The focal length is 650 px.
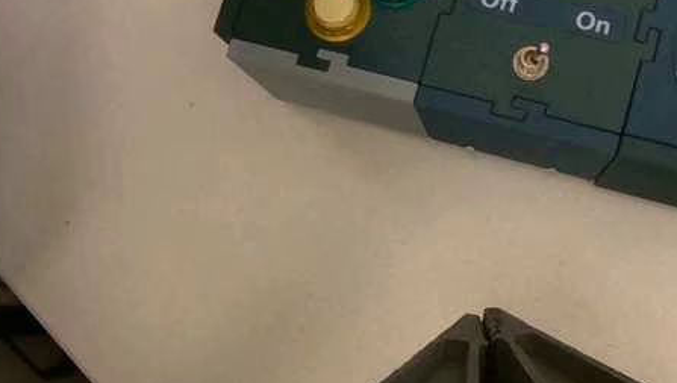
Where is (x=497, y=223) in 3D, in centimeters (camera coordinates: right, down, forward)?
(9.6, 1.9, 37.7)

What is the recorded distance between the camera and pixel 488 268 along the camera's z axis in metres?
0.374

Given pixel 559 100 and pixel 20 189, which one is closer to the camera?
pixel 559 100

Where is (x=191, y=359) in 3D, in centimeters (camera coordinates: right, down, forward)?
(-8.9, 10.4, 41.1)

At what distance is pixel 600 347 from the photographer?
1.150ft

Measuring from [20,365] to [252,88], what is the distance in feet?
1.254

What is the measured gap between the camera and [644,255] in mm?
352

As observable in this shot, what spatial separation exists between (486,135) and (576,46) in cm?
6.2

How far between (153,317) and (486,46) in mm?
264

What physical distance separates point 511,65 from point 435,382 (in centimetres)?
23.7

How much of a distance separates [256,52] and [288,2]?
30 millimetres

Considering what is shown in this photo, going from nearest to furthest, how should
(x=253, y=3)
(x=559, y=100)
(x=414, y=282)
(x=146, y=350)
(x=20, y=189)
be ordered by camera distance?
(x=559, y=100)
(x=253, y=3)
(x=414, y=282)
(x=146, y=350)
(x=20, y=189)

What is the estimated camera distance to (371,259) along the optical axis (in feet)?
1.287

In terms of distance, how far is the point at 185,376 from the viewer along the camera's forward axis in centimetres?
41.0

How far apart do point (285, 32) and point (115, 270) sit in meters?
0.199

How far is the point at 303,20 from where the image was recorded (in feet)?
1.092

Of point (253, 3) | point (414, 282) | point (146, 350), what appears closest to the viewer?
point (253, 3)

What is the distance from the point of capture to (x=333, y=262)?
39.8 centimetres

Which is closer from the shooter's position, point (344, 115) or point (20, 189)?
point (344, 115)

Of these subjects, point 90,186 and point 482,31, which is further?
point 90,186

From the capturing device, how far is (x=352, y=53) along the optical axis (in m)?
0.324

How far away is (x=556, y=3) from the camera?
30.2 cm

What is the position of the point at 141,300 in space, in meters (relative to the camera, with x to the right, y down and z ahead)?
(-0.121, 0.069, 0.426)
